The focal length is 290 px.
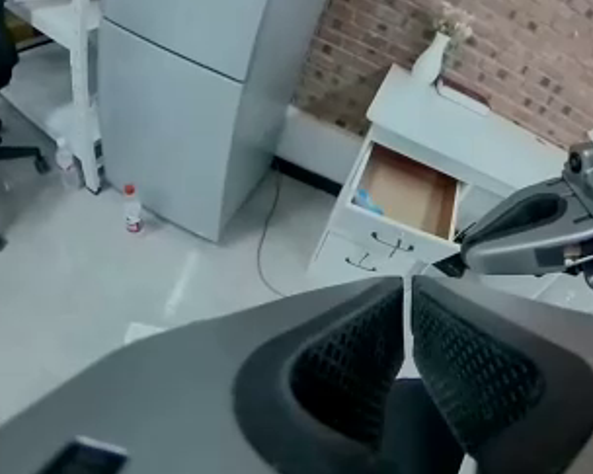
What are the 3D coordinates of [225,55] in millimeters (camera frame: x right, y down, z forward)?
(-215, -447, 706)

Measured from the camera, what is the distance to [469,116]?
0.941 metres

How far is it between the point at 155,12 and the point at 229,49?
26.4 cm

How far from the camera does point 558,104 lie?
3.036 ft

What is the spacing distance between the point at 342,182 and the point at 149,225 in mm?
952

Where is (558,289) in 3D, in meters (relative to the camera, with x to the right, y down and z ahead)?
(1.239, 0.375, 1.159)

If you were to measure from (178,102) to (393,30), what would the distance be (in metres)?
0.907

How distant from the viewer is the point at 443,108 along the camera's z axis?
2.981ft

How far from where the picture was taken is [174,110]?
89.3 centimetres

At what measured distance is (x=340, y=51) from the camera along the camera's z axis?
1168 mm

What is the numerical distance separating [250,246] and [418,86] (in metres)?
0.971

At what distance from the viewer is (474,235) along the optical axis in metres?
0.231

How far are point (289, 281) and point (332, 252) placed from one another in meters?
0.242

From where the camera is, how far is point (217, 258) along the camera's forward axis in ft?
4.224

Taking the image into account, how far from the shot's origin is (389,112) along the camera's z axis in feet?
2.484

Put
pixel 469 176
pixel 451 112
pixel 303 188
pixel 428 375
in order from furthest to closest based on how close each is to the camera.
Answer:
1. pixel 303 188
2. pixel 451 112
3. pixel 469 176
4. pixel 428 375

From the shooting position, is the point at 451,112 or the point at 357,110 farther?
the point at 357,110

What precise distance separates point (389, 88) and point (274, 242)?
2.741ft

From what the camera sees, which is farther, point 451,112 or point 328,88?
point 328,88

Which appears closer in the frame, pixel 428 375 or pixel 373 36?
pixel 428 375

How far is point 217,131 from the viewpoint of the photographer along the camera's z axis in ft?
2.925

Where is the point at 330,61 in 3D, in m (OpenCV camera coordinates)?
(0.116, -0.797, 1.218)

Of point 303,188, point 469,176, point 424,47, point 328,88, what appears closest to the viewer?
point 469,176
